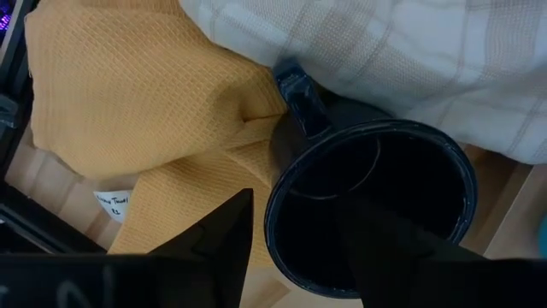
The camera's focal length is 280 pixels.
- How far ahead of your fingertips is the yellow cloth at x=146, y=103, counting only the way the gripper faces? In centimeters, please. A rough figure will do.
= 7
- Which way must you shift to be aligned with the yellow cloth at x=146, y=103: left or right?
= left
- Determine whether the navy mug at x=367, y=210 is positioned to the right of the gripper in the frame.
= Yep.
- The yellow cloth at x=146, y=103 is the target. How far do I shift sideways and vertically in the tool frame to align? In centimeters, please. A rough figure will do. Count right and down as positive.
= -9, -3
